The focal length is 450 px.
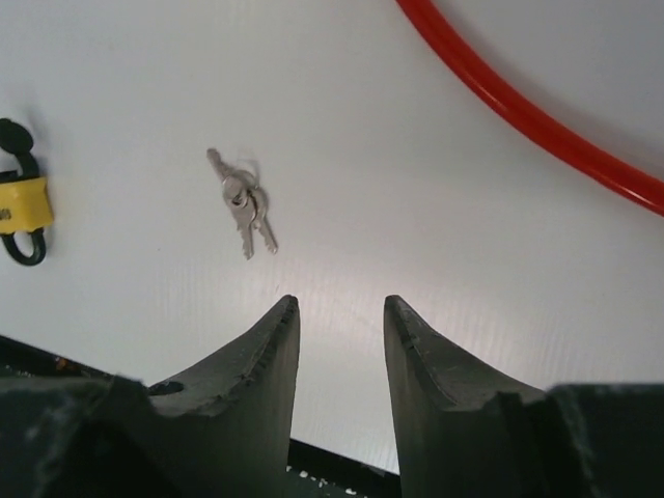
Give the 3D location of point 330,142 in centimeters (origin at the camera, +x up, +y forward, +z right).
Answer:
(5.7, 24.0, -0.1)

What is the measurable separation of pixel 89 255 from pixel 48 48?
13.9 cm

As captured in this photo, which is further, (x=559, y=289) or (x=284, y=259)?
(x=284, y=259)

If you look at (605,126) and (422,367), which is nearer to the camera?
(422,367)

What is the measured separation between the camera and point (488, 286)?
228mm

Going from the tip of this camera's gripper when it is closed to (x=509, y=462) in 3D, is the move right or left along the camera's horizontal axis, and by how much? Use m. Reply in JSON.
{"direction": "right", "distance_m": 0.016}

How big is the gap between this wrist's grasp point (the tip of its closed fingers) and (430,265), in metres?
0.10

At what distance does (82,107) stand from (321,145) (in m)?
0.17

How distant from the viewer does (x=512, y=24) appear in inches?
7.83

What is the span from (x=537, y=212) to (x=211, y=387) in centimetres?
18.6

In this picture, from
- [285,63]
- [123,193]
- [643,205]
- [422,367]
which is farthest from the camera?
[123,193]

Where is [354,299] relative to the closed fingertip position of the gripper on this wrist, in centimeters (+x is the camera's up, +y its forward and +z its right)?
(-1.1, 10.6, 1.0)

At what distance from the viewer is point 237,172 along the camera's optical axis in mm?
262

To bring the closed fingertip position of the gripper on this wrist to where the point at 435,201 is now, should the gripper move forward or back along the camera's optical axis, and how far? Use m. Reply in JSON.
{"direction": "forward", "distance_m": 0.078}

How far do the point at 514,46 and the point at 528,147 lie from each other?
0.152 ft

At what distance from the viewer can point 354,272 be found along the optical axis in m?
0.25

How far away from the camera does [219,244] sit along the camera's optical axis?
0.28 meters

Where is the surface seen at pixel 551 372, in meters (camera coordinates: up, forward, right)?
(-0.064, 0.226, 0.113)

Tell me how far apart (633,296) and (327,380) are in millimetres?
170

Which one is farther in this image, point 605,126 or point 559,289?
point 559,289

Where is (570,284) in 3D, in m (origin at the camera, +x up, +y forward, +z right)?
(-0.017, 0.214, 0.116)

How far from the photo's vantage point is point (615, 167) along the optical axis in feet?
0.62

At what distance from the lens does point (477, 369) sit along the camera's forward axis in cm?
8.4

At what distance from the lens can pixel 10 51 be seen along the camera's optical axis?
304 millimetres

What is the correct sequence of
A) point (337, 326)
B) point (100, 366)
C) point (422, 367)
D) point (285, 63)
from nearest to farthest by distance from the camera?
point (422, 367) < point (285, 63) < point (337, 326) < point (100, 366)

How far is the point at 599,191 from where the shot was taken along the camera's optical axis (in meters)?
0.20

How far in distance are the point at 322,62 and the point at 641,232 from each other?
6.88 inches
